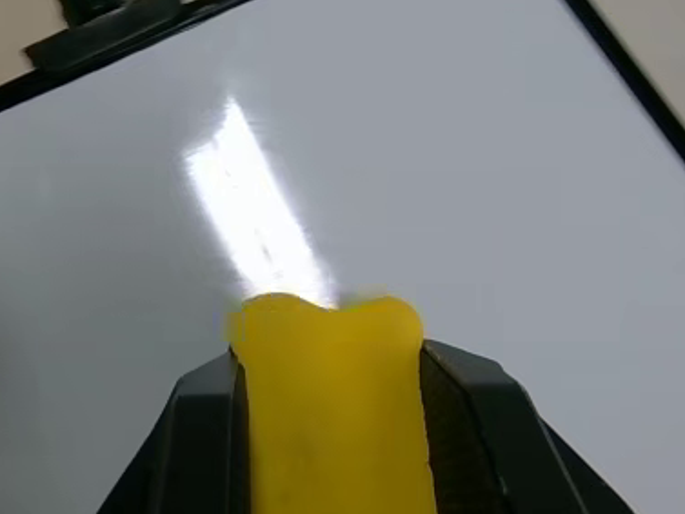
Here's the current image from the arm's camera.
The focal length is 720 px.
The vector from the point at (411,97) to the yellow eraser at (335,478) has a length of 8 cm.
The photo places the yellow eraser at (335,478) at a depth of 9 cm.
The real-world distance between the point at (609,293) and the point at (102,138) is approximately 9 cm.
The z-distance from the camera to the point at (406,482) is 9 cm.
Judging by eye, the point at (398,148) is 14 cm from the camera.
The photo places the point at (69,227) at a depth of 13 cm.
